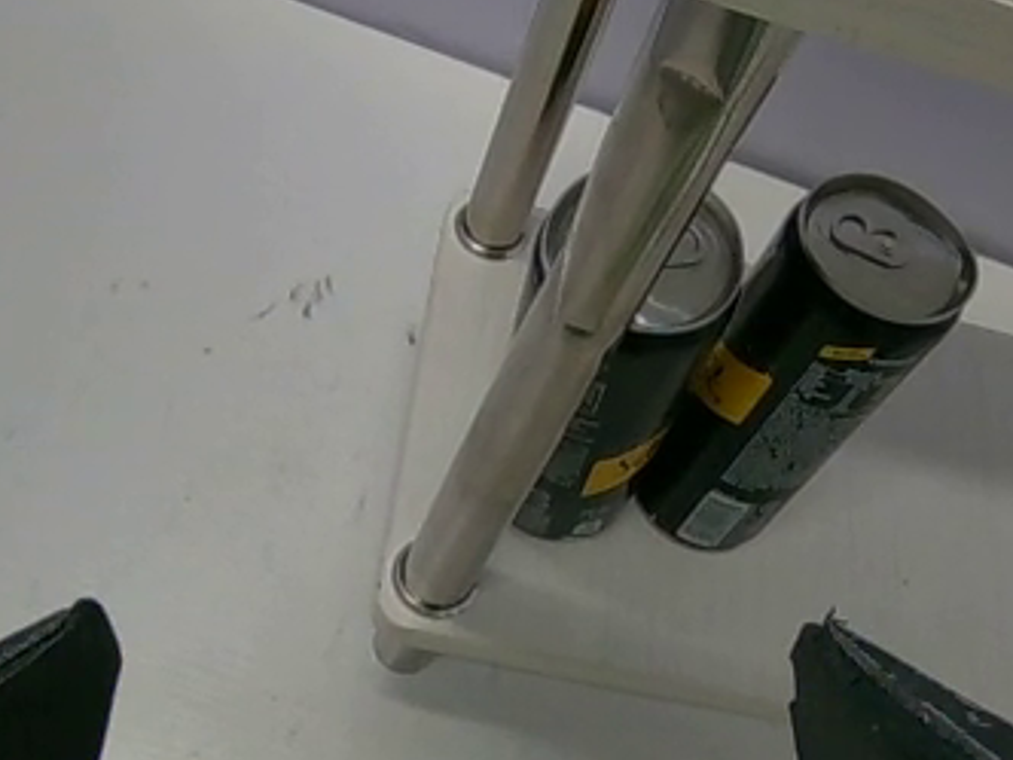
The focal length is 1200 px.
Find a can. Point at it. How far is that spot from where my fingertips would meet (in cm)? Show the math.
Where the fingertips would meet: pixel (448, 644), depth ≈ 14.9 cm
Can: pixel (861, 282), depth ≈ 33.1 cm
Forward = object depth - fingertip depth = 33.1 - 14.9 = 18.2 cm
Right of the fingertips ≈ 10.8 cm
Down from the fingertips ≈ -7.9 cm
Straight-line distance = sqrt(forward^2 + right^2 + down^2) = sqrt(18.2^2 + 10.8^2 + (-7.9)^2) = 22.6 cm
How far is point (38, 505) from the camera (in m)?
0.463
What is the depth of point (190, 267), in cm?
52.6
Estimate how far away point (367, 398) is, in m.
0.519
